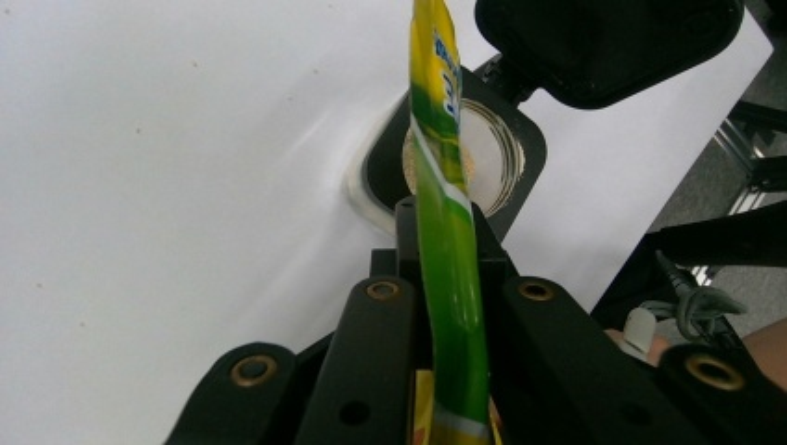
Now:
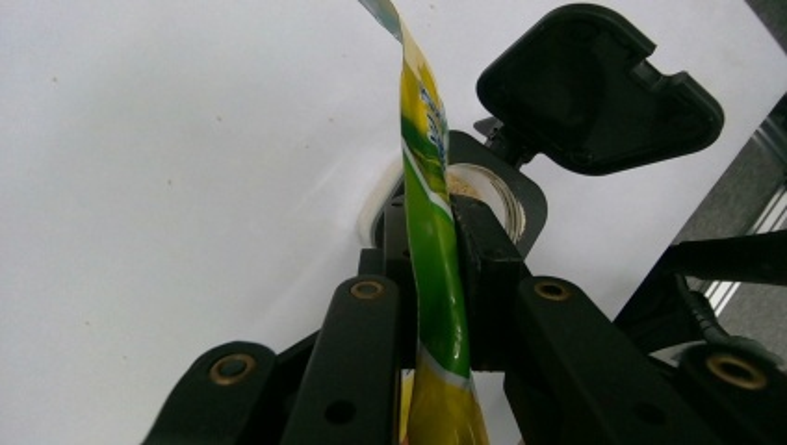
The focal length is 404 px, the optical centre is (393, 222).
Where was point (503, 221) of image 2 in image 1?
[500, 167]
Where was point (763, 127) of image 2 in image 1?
[727, 132]
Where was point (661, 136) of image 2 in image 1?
[672, 46]
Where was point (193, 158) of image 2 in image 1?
[166, 105]
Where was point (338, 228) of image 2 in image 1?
[323, 187]
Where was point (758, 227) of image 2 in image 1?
hidden
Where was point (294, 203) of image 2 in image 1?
[275, 157]
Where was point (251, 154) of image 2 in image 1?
[230, 104]
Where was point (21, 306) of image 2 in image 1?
out of view
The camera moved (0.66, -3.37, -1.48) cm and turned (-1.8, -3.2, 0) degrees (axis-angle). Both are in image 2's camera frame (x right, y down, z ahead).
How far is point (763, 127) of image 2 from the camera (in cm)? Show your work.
Same point in image 1: (727, 132)
Lens distortion: small
Without the rotation = (727, 132) rotated by (1.8, 3.2, 0) degrees = (770, 114)
Disparity in y = 114 − 127 = -13 px
Pixels from centre = 114 − 222 = -108 px
Depth = (focal length × move down − pixels from centre × move ahead) ÷ disparity = (404 × (-3.37) − (-108) × (-1.48)) ÷ (-13) = (-1361.48 − 159.84) ÷ (-13) = -1521.32 ÷ (-13) = 117.0 cm
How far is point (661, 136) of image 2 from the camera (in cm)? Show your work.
Same point in image 1: (672, 46)
Lens distortion: small
Without the rotation = (672, 46) rotated by (1.8, 3.2, 0) degrees = (711, 23)
Disparity in y = 23 − 136 = -113 px
Pixels from centre = 23 − 222 = -199 px
Depth = (focal length × move down − pixels from centre × move ahead) ÷ disparity = (404 × (-3.37) − (-199) × (-1.48)) ÷ (-113) = (-1361.48 − 294.52) ÷ (-113) = -1656 ÷ (-113) = 14.7 cm
